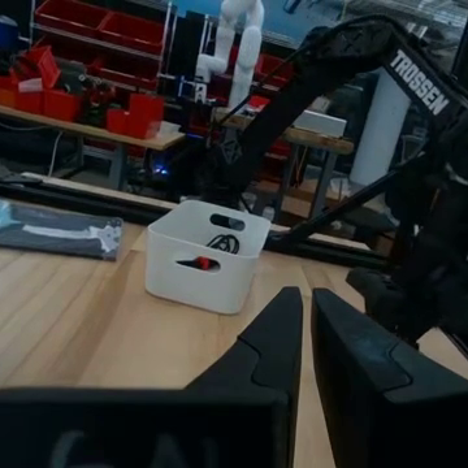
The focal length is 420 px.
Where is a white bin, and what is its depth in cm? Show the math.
Pixel: (213, 290)
Edge pixels: (147, 239), (254, 269)
Apparent size = sqrt((254 - 147)**2 + (269 - 239)**2) = 111 px
Real size ~ 13.3 cm
Distance from the camera = focal length * real size / apparent size = 420 * 13.3 / 111 = 50.3 cm
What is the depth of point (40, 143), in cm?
264.4
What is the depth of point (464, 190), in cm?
40.7
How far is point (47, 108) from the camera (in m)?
2.032
